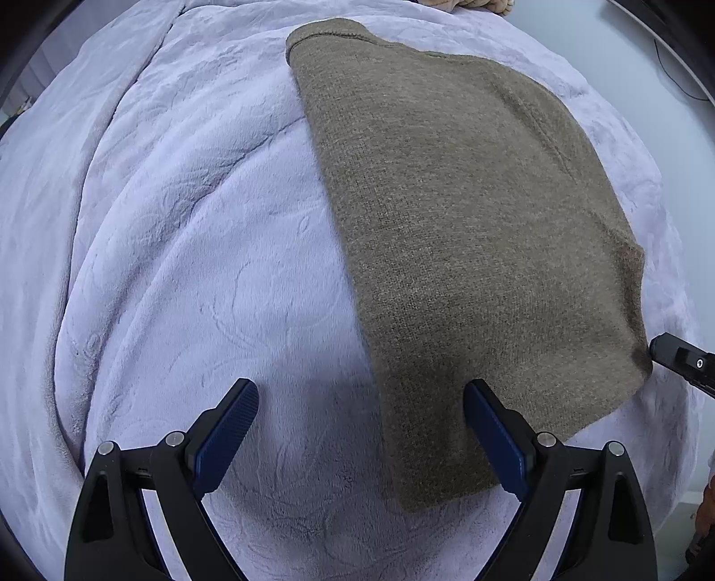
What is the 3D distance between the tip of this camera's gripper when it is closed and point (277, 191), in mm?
108

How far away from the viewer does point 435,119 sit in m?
0.12

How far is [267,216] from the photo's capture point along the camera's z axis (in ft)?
0.45

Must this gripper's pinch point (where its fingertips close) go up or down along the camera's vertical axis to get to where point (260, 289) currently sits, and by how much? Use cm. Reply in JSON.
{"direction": "up", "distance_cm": 4.1}

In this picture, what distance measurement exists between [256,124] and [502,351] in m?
0.19

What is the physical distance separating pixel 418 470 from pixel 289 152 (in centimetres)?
18.0

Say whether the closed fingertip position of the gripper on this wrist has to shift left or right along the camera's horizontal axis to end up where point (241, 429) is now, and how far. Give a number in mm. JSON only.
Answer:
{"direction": "left", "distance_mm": 45}

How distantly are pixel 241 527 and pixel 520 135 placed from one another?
0.907ft

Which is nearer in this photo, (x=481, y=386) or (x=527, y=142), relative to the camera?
(x=481, y=386)

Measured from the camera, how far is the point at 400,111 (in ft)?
0.39

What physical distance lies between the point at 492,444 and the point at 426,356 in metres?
0.04

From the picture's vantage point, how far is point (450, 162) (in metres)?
0.12

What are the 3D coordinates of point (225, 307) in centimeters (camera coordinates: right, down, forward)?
(-6.1, 0.1, 11.7)

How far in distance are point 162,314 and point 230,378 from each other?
0.157 ft

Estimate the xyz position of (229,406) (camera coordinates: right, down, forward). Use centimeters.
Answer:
(-4.6, 3.6, 8.6)

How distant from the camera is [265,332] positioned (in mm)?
118

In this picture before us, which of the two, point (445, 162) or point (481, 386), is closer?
point (481, 386)

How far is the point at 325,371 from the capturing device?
0.384 feet

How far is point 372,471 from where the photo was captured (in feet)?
0.36

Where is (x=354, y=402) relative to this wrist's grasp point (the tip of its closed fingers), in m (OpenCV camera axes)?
(-0.002, 0.008, -0.015)

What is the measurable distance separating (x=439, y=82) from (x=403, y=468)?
218 millimetres

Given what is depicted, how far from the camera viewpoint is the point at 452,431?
0.339 ft

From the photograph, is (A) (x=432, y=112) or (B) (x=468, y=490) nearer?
(B) (x=468, y=490)

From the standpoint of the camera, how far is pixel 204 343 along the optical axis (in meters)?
0.11

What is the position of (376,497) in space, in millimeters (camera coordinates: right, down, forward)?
(8, 90, 106)
